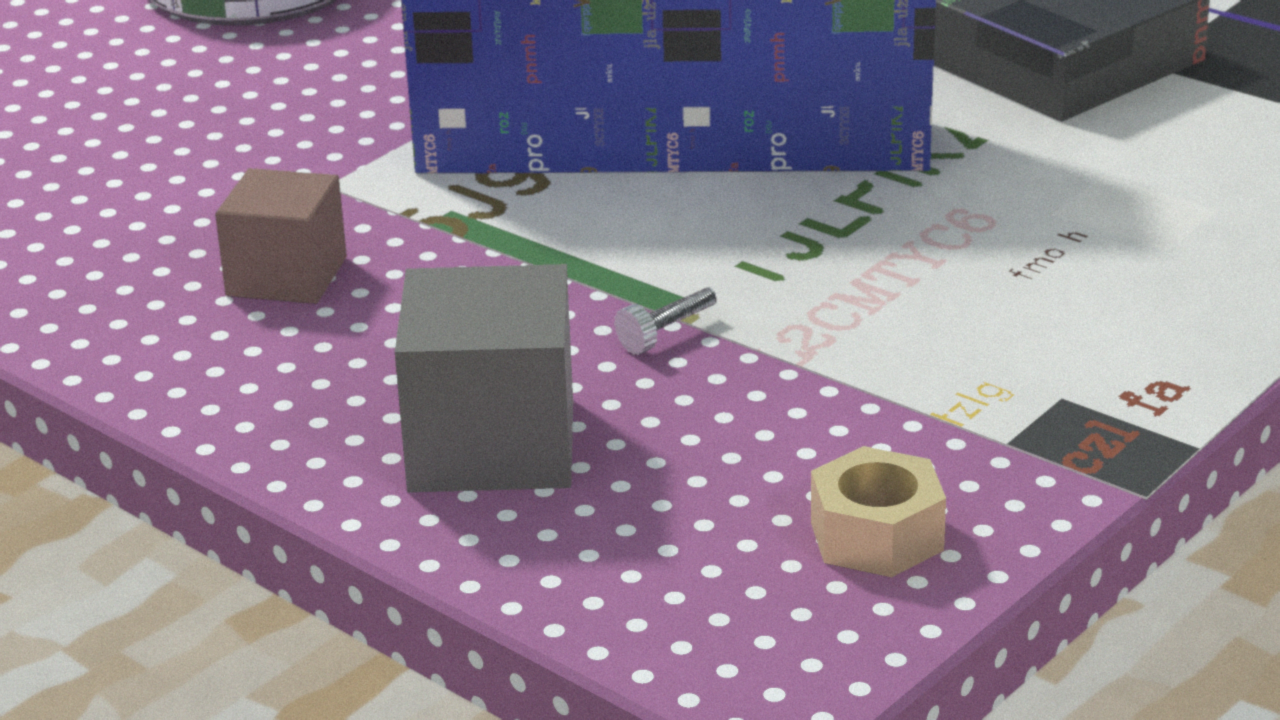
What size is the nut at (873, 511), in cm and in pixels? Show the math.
True span ≈ 3.5 cm
Edge pixels: (811, 511), (945, 511)
Apparent span = 945 - 811 = 134 px
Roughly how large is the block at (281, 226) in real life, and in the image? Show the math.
True span ≈ 4.1 cm
Edge pixels: (276, 299), (285, 171)
Apparent span = √((285 - 276)² + (299 - 171)²) = 128 px
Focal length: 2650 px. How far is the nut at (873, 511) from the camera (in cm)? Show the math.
Distance = focal length · true span / apparent span = 2650 · 3.5 / 134 = 69.2 cm
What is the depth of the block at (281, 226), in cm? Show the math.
Distance = focal length · true span / apparent span = 2650 · 4.1 / 128 = 84.9 cm
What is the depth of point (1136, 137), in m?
0.895
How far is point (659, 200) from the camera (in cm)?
86.6
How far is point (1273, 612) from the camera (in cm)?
204.6
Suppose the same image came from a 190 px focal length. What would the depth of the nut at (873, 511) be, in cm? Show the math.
Distance = focal length · true span / apparent span = 190 · 3.5 / 134 = 5.0 cm
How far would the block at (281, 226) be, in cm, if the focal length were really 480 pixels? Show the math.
Distance = focal length · true span / apparent span = 480 · 4.1 / 128 = 15.4 cm
